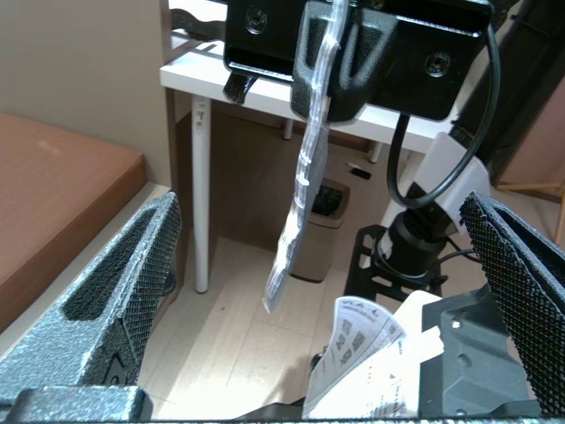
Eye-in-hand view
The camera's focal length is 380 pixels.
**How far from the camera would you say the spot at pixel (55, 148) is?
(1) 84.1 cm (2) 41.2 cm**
1

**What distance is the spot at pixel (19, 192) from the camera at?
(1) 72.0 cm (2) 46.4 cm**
1

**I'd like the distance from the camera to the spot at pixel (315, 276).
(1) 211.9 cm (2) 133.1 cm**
2

